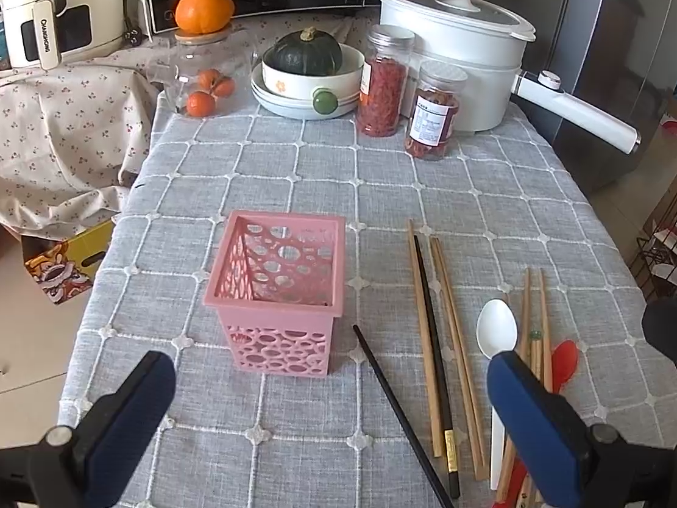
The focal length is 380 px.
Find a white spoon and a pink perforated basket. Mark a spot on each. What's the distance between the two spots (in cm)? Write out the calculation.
White spoon: at (496, 332), depth ≈ 29.2 cm
Pink perforated basket: at (276, 274), depth ≈ 28.4 cm
Difference in the image plane ≈ 19.0 cm
Depth difference = 29.2 - 28.4 = 0.8 cm
Straight-line distance = √(difference in the image plane² + depth difference²) = √(19.0² + 0.8²) = 19.0 cm
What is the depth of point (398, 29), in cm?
40.7
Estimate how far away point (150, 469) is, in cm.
20.9
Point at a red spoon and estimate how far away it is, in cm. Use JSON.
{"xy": [564, 357], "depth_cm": 27.6}
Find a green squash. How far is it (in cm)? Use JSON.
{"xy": [310, 51], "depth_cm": 45.9}
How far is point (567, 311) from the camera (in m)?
0.317
